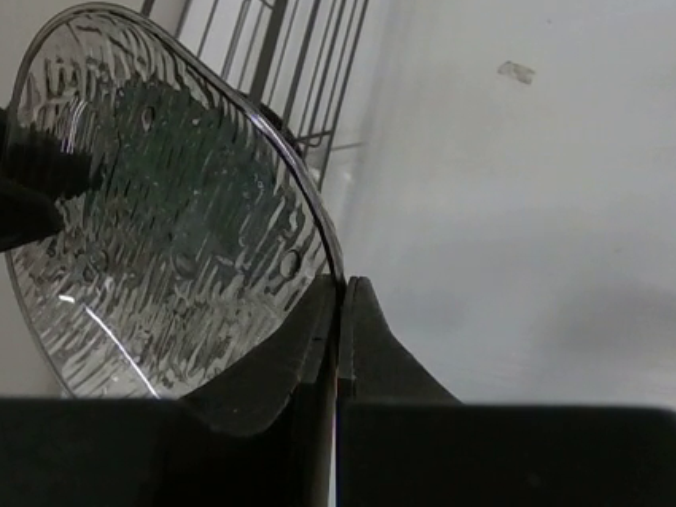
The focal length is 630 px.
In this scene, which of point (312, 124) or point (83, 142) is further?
point (312, 124)

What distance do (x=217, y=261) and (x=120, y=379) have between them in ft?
0.21

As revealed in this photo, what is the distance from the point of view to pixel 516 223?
35.4 centimetres

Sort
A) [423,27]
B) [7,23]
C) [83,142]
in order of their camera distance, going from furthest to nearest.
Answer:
1. [7,23]
2. [423,27]
3. [83,142]

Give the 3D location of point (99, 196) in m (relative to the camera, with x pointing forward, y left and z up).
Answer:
(0.199, 0.075, 0.018)

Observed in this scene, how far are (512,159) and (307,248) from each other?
0.808 feet

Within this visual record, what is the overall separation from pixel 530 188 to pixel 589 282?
0.225 feet

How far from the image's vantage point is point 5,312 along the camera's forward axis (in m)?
0.71

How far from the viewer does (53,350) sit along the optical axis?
0.730 ft

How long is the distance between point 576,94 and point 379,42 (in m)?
0.20

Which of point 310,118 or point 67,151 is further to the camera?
point 310,118

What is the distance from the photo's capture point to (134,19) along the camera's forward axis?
0.16 m

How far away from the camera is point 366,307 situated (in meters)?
0.12

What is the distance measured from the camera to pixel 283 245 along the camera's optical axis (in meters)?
0.16

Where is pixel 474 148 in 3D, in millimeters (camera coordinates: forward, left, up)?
(393, -88, 67)

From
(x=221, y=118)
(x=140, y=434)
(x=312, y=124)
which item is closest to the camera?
(x=140, y=434)

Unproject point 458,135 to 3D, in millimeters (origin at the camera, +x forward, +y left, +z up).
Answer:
(405, -80, 78)

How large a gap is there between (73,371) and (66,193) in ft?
0.20

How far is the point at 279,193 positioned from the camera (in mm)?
157

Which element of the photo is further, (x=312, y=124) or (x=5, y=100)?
(x=5, y=100)

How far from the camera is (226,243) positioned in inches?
6.84

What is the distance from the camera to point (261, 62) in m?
0.42
